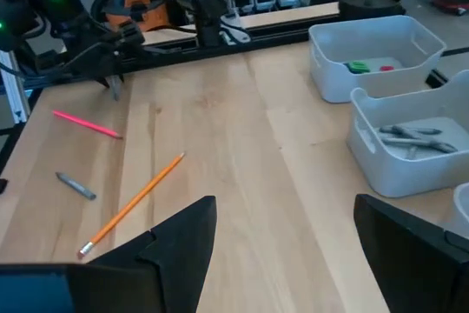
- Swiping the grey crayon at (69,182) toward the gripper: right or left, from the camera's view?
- right
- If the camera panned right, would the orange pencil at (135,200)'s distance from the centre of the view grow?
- yes
